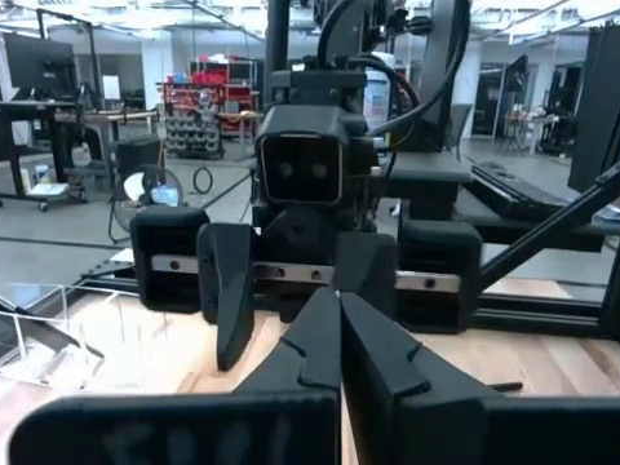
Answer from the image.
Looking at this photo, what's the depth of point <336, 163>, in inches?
Close to 8.4 inches.
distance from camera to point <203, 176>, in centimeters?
427.8 centimeters from the camera.
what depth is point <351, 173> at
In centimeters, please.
It's 22.1 centimeters away.
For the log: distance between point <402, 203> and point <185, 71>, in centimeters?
Close to 431.7 centimeters.
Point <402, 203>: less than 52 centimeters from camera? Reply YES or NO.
NO
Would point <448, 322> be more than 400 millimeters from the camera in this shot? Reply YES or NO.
NO
